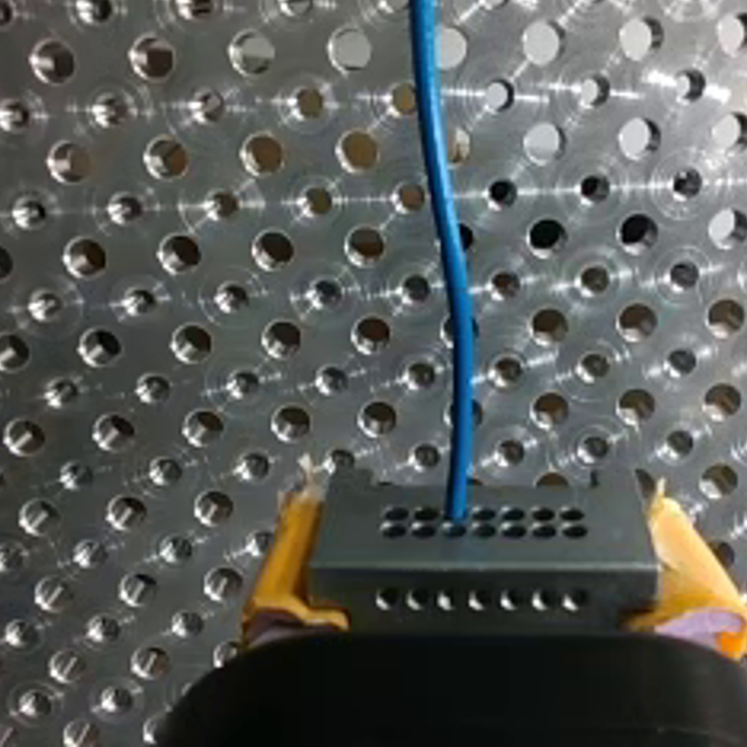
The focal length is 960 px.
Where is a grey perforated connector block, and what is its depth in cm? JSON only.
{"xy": [544, 563], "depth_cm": 11.8}
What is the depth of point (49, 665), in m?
0.238
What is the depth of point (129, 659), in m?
0.238
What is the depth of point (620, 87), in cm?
20.2
